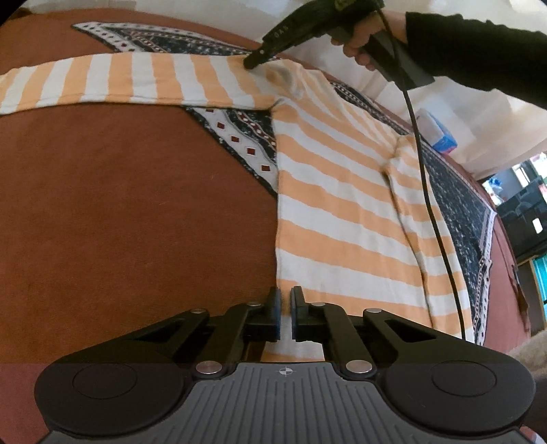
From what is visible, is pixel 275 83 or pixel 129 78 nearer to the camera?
pixel 129 78

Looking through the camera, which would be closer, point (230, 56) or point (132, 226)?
point (132, 226)

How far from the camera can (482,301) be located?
0.33 meters

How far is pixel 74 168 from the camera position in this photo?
135 mm

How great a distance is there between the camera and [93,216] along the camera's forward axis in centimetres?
13.1

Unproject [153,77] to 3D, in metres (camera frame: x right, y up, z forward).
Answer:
(-0.136, 0.163, 0.210)

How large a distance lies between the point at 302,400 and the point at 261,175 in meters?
0.19

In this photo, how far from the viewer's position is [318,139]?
279 mm

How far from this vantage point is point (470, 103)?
1.657 ft

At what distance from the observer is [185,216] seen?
6.51 inches

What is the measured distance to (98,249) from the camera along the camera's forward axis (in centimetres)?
12.6

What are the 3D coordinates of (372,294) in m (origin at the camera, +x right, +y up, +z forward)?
(0.078, -0.054, 0.208)

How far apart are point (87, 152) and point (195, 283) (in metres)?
0.13

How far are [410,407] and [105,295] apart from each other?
0.15 meters

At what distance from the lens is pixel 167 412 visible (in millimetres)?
40

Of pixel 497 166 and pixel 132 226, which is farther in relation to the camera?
pixel 497 166

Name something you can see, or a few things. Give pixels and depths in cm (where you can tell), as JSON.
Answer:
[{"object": "black cable", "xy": [423, 178]}, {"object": "blue-and-white box", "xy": [441, 137], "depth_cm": 51.7}, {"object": "orange-and-white striped shirt", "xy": [342, 191], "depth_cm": 25.4}, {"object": "dark patterned cloth", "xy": [246, 143], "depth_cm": 22.4}, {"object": "brown bedsheet", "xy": [120, 205], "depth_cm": 14.5}]

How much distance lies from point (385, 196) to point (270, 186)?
15.4 cm
